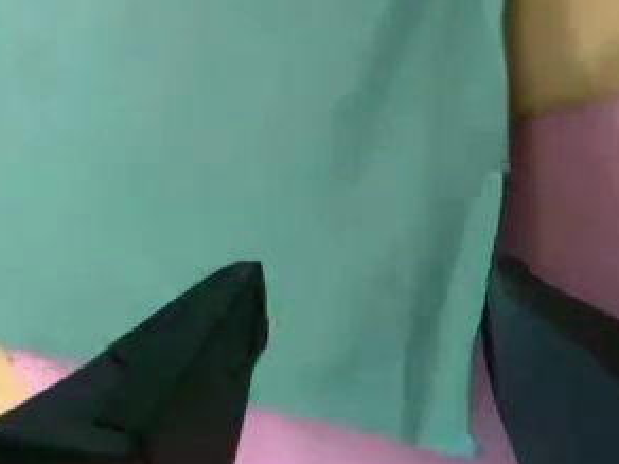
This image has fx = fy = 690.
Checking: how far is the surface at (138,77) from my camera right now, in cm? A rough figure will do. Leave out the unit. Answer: 21
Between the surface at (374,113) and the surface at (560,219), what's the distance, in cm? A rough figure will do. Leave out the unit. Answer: 5
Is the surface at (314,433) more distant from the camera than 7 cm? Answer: yes
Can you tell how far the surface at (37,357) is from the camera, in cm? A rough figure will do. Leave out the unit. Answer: 25
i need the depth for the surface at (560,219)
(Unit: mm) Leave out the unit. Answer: 127
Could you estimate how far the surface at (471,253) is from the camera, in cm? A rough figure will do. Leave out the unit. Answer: 14
